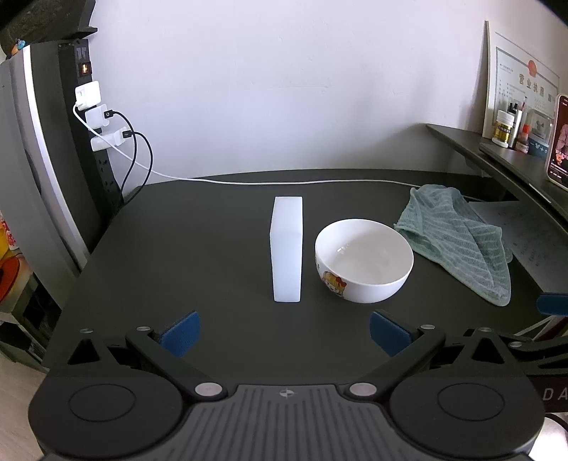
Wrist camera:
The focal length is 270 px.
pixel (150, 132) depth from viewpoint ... 0.486 meters
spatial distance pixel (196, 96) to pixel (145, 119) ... 0.128 meters
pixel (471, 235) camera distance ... 0.362 meters
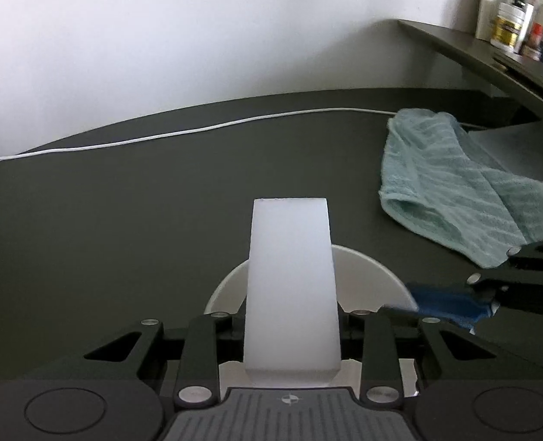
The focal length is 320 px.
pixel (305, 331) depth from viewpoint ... 0.092 meters
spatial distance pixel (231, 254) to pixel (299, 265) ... 0.147 meters
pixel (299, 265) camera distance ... 0.105 meters
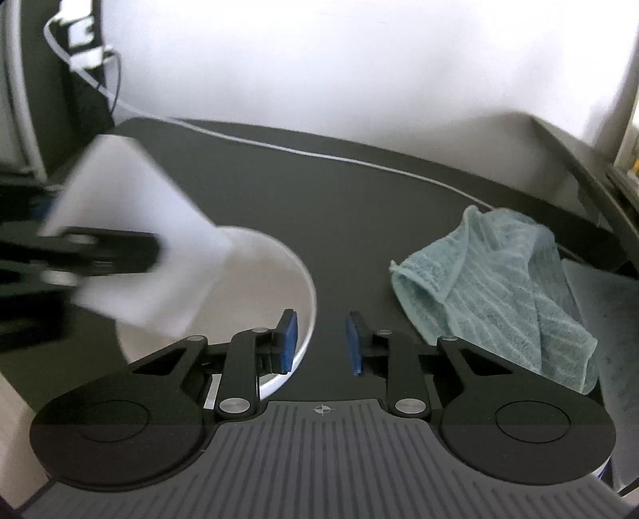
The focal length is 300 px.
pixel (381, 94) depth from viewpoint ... 0.365 meters
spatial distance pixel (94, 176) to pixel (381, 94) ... 0.378 meters
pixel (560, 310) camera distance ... 0.183 meters
